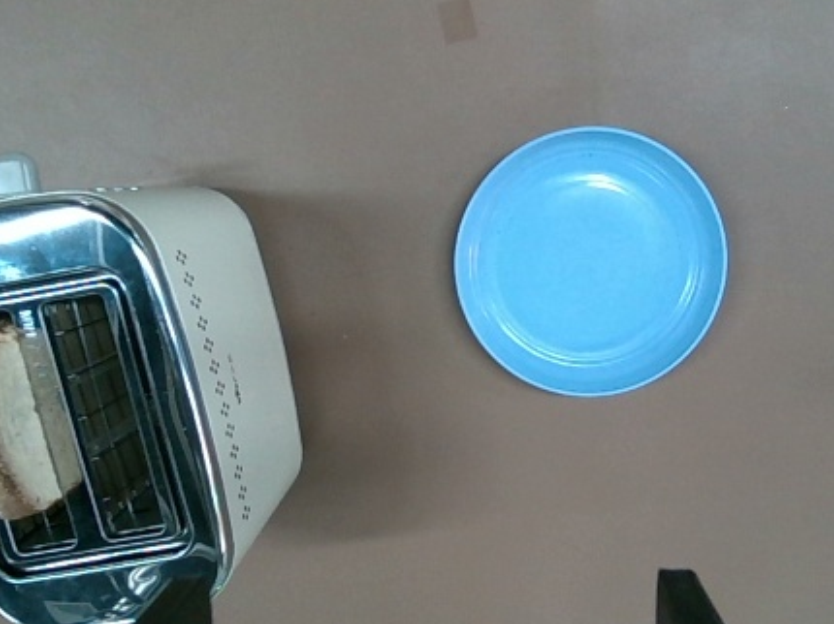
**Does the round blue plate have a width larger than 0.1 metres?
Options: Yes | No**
Yes

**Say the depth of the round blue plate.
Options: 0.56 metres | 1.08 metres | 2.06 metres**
0.56 metres

